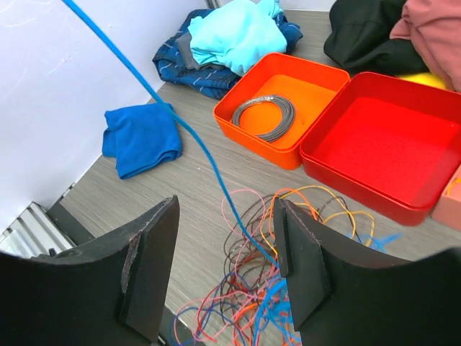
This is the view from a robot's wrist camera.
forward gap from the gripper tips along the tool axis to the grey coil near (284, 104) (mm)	362
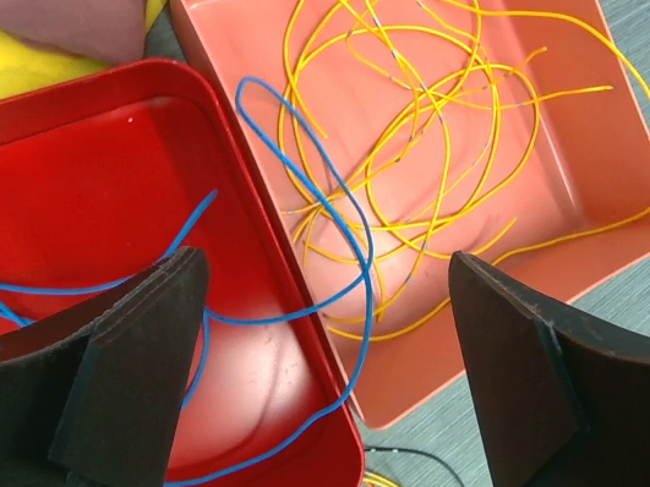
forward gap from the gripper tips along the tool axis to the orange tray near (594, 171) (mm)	101
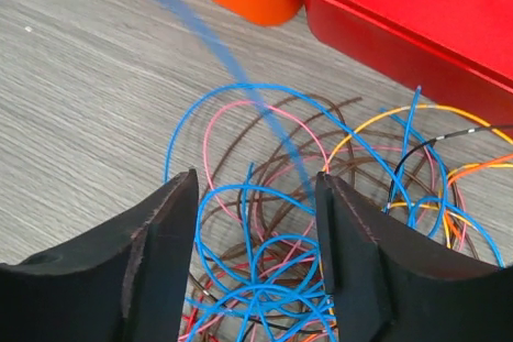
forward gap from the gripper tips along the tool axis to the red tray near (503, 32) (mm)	121
